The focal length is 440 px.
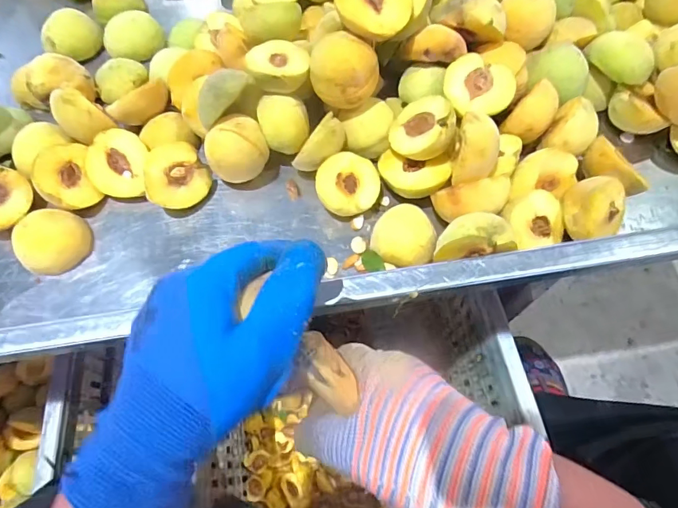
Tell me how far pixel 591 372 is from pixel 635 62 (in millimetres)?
520

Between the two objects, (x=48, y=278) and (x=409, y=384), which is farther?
(x=48, y=278)

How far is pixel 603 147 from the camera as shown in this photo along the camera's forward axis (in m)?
0.372

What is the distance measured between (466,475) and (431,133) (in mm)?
260

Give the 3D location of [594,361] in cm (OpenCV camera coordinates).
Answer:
(42.5, 18.0, 75.3)

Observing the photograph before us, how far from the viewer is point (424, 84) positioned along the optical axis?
15.56 inches

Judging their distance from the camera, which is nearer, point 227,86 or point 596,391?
point 227,86

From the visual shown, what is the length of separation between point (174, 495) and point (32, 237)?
27.4 cm

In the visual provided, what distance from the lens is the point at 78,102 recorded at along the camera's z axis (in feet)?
1.283

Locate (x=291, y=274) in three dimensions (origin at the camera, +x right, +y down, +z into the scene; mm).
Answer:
(-22, 10, 206)

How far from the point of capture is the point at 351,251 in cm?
38.3

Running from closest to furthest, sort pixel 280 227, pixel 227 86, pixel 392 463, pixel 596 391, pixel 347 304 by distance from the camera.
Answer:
pixel 392 463 → pixel 347 304 → pixel 227 86 → pixel 280 227 → pixel 596 391

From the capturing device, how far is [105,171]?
1.303 feet

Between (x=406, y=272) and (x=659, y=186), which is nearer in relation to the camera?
(x=406, y=272)

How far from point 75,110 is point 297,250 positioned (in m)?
0.309

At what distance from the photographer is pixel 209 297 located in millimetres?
202

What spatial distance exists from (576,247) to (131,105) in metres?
0.404

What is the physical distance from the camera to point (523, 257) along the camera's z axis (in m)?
0.327

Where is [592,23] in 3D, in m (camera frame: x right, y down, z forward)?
(0.247, -0.225, 0.442)

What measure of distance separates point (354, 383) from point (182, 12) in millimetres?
540

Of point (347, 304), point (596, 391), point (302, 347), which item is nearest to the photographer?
point (302, 347)

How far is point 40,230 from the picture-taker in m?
0.362

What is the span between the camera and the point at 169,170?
1.256 feet
